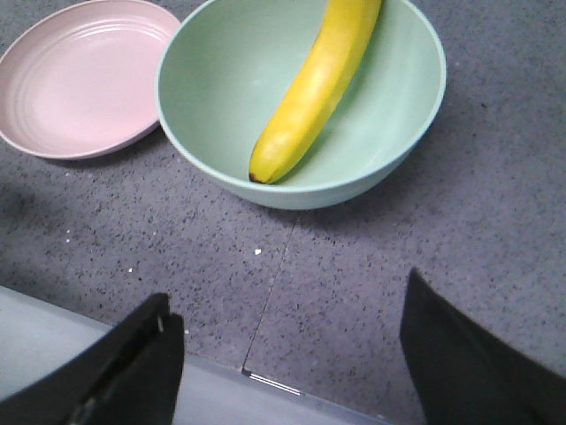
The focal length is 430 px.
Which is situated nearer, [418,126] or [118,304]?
[418,126]

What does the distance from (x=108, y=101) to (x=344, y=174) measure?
9.57 inches

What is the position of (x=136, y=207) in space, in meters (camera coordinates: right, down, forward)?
(-0.122, 0.005, 0.372)

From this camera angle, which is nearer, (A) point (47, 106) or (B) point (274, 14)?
(B) point (274, 14)

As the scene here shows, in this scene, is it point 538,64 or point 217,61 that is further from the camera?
point 538,64

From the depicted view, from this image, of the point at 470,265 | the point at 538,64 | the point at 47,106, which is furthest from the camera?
the point at 47,106

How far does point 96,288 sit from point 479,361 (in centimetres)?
32.3

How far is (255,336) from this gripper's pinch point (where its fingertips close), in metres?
0.210

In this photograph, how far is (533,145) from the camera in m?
0.362

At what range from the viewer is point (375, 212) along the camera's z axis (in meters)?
0.348

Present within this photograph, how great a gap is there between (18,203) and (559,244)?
441 mm

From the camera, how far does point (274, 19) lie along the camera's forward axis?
36.9cm

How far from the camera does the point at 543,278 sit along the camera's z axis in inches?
12.34

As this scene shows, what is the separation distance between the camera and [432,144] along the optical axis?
0.372 metres

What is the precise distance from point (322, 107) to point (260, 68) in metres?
0.086

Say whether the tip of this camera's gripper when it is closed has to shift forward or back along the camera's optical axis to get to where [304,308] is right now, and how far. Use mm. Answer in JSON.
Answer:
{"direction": "forward", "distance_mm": 204}

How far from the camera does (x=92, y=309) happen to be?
336 mm

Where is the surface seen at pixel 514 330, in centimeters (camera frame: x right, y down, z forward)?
(16.0, 8.8, 30.0)

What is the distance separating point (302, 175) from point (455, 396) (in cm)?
28.0

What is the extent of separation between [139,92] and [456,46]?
1.010 ft

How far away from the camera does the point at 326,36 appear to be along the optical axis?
333 mm

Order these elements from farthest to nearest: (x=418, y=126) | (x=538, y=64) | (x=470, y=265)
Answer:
(x=538, y=64), (x=470, y=265), (x=418, y=126)

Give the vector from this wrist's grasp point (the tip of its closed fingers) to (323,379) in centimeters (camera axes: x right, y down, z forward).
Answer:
(2.6, 8.8, 18.1)

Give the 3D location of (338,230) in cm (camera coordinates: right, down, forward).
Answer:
(4.6, 2.3, 34.5)

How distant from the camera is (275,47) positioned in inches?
15.12

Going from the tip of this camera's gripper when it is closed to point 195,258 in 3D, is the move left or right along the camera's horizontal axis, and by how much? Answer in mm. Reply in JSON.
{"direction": "left", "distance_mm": 70}

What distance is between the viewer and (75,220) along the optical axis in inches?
14.66
